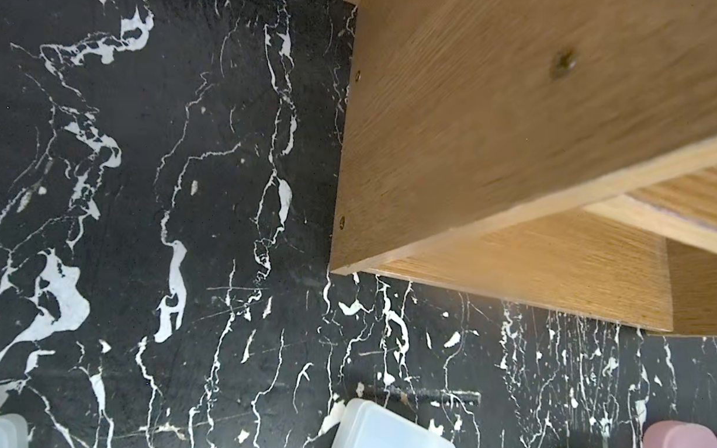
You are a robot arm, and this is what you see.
[request] Which one's further back, the point at (687, 77) or the point at (148, 186)?
[reply] point at (148, 186)
[request] What's the camera-distance offset of the point at (441, 287) beyond the point at (384, 236)? (Unit: centimetres) Leave out the unit.
[reply] 8.1
[request] Depth of the point at (505, 48) from the viewer? (Unit: centimetres) Leave out the unit.
[reply] 14.0
[request] how far away is the point at (260, 114) from the camera in this shot
(Unit: centimetres) Leave out the unit.
[reply] 25.5
[request] Given 60 cm, is the point at (262, 42) nearer the camera than that? (Y/N)
[reply] Y
[request] What is the Euclidean distance between the point at (262, 42) and the point at (384, 236)? (Unit: centimetres) Leave out the unit.
[reply] 16.0
